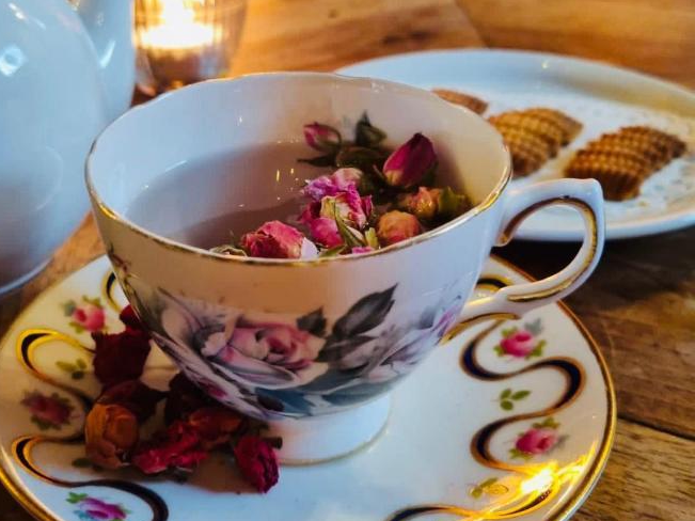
(1) How far does the waffle cookie near (534, 136) lie from the point of view of this shot (m)? Answer in a sentence.
Solution: Its depth is about 0.487m.
(2) Quick one: depth of the teacup handle (m)? Tell me briefly.
Solution: Somewhere near 0.357m.
(3) Does the floral teacup near (321, 303) lie beyond 0.55m of the camera? Write 1 for yes and 0 for no.
Solution: 0
(4) How far off is the point at (38, 376) from whoever took this picture (m)? Tell me briefly.
Solution: 0.371m or so.
(5) What's the depth to the point at (341, 361) (m)? Tell me briefly.
Solution: Estimated at 0.334m.
(6) From this vantage point, how far off is the point at (551, 335) (m)? Answer in a sentence.
Solution: Its depth is about 0.380m.
